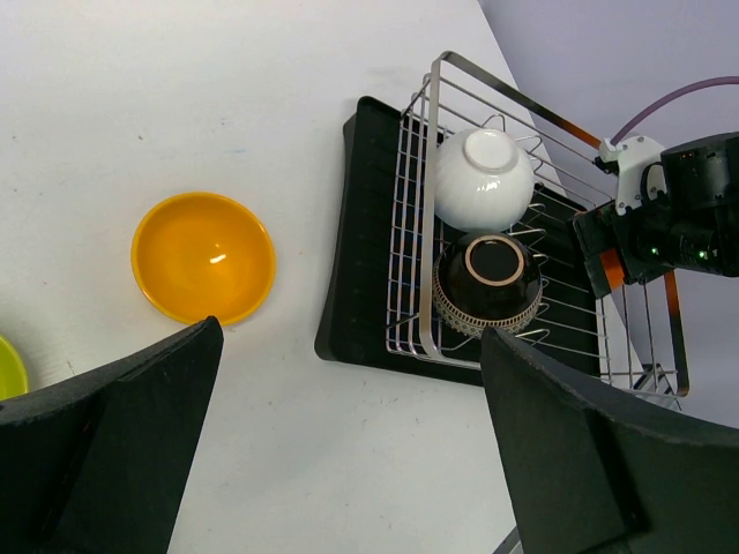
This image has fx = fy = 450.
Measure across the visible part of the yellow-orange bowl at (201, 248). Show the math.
Actual size ≈ 11.1 cm
Opposite edges: (131, 255), (275, 260)
Size in the image = √((275 − 131)² + (260 − 255)²) = 144 px
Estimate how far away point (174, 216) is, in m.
0.37
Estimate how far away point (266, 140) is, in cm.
47.5
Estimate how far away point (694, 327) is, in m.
0.73
